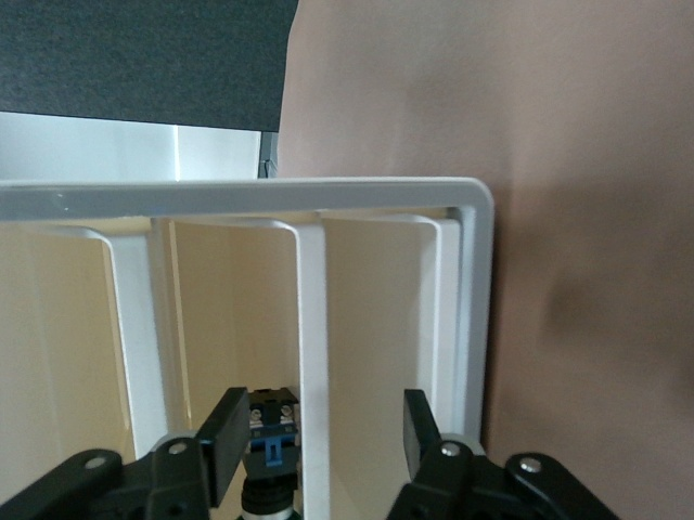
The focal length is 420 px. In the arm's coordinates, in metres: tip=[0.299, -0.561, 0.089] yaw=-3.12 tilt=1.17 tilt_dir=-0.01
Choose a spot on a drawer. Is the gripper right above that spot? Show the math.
Drawer: pixel (312, 325)
Spot straight below the gripper: (511, 386)
Error right in the image ~ -0.016 m
Error up in the image ~ 0.036 m
Image right, in the arm's axes = (cos(yaw), sin(yaw)) = (cos(-3.12), sin(-3.12)) = (-1.000, -0.022)
Image up, in the arm's axes = (-sin(yaw), cos(yaw)) = (0.022, -1.000)
Move = error right * image right + error up * image up = -0.016 * (-1.000, -0.022) + 0.036 * (0.022, -1.000) = (0.017, -0.036) m
Goal = tip + move = (0.299, -0.561) + (0.017, -0.036) = (0.316, -0.597) m
Length of the move = sqrt(0.017**2 + (-0.036)**2) = 0.040 m
Lined up (within 0.02 m)? 0.040 >= 0.02, so no
